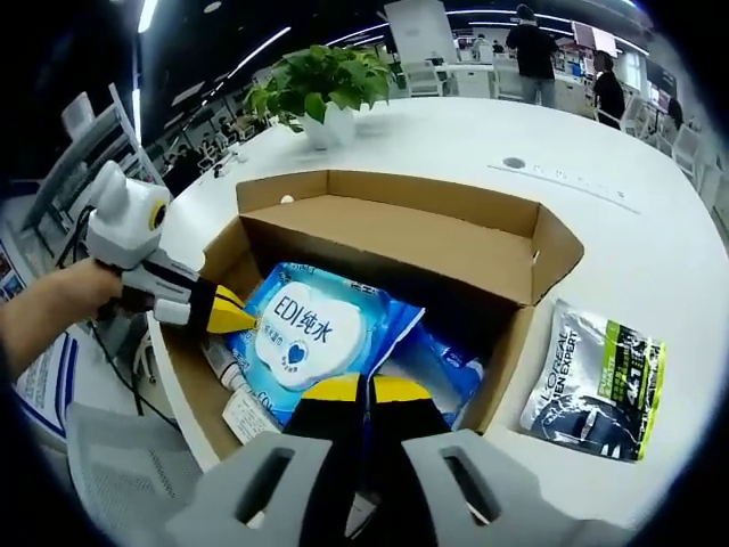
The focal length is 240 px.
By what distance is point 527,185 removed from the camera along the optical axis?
0.277m

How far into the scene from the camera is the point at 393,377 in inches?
4.04

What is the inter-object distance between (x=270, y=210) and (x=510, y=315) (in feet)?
0.861

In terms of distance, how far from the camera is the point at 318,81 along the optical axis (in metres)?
0.408

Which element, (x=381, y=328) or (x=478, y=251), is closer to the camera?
(x=381, y=328)

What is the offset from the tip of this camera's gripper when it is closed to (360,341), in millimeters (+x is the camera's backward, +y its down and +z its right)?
(-9, -13, -14)

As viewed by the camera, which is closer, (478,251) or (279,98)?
(478,251)

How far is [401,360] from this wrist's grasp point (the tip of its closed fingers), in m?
0.021

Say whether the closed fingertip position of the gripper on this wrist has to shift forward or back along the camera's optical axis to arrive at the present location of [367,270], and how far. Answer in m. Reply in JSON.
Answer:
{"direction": "forward", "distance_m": 0.032}

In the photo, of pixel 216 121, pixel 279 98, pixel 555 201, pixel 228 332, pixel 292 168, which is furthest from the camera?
pixel 216 121

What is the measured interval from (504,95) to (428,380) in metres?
3.136

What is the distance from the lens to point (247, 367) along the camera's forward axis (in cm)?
17.0

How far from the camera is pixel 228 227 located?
243mm

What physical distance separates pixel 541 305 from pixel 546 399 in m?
0.084

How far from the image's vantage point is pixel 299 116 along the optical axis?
0.500 meters

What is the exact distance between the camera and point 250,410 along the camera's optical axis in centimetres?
12.0

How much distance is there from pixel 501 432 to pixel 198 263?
1.742 feet

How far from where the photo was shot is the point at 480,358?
12.8 centimetres

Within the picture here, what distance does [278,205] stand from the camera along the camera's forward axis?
11.19 inches

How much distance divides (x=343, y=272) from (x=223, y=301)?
0.113m

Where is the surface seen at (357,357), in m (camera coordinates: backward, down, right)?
(-0.133, 0.051, -0.005)

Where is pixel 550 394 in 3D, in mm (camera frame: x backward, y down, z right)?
(-119, 93, 138)

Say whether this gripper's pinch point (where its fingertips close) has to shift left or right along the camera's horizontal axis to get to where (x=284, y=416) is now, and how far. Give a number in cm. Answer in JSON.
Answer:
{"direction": "left", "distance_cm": 6.1}

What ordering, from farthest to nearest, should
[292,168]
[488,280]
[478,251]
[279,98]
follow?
[292,168]
[279,98]
[478,251]
[488,280]

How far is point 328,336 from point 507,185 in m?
0.316

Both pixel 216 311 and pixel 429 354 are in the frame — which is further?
pixel 216 311

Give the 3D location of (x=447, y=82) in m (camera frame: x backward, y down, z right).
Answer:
(-2.220, -2.361, 1.034)
